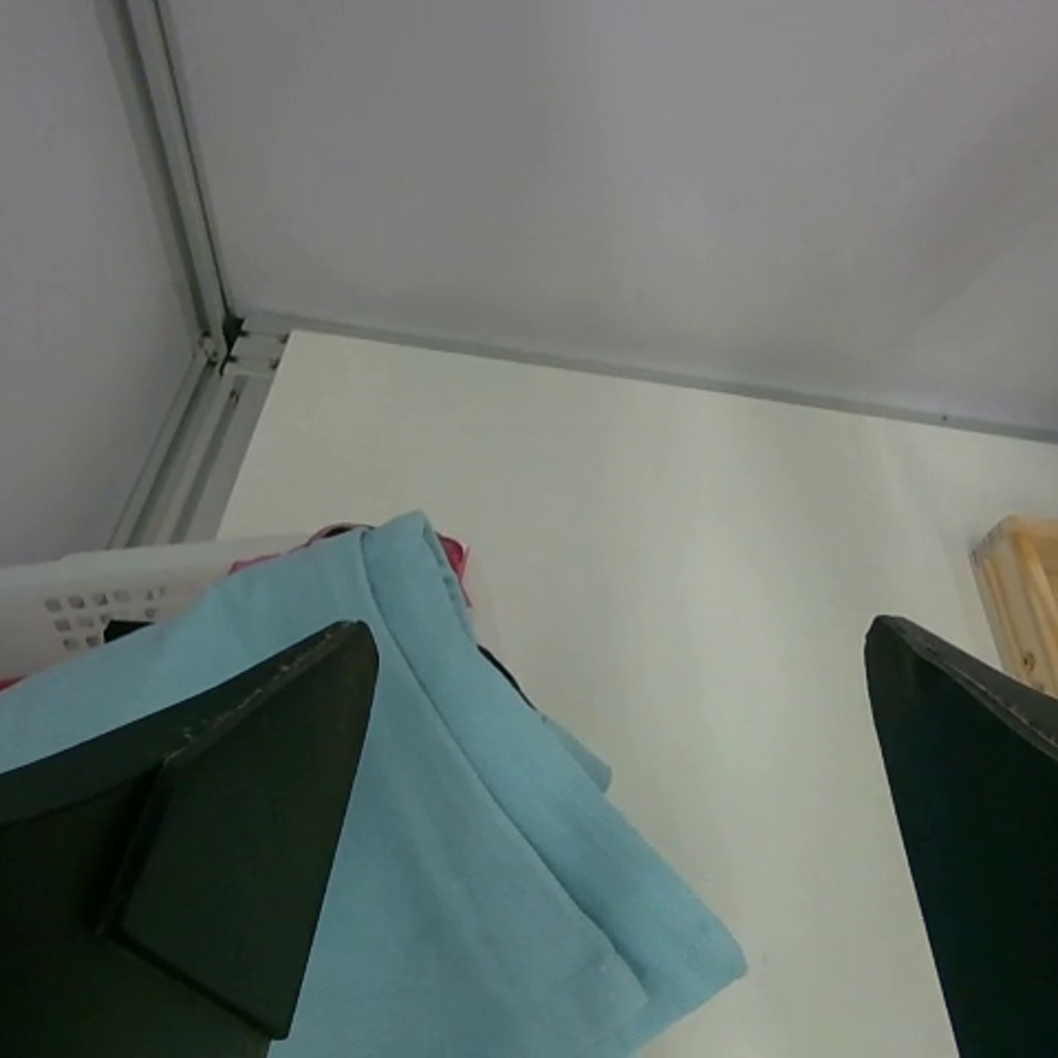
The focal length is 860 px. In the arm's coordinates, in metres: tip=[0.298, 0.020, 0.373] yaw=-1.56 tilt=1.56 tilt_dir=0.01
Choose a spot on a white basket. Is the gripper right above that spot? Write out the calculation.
White basket: pixel (51, 600)
Where the gripper would land: (528, 926)
Offset right in the picture ≈ -0.238 m
Offset up in the picture ≈ 0.155 m
Picture right, in the arm's axes = (cos(yaw), sin(yaw)) = (cos(-1.56), sin(-1.56)) = (0.011, -1.000)
Picture up, in the arm's axes = (-sin(yaw), cos(yaw)) = (1.000, 0.011)
Move = offset right × picture right + offset up × picture up = -0.238 × (0.011, -1.000) + 0.155 × (1.000, 0.011) = (0.152, 0.240) m
Target = tip + move = (0.298, 0.020) + (0.152, 0.240) = (0.450, 0.260) m
Distance to move = √(0.152² + 0.240²) = 0.284 m
Lined up (within 0.02 m)? 0.284 ≥ 0.02, so no
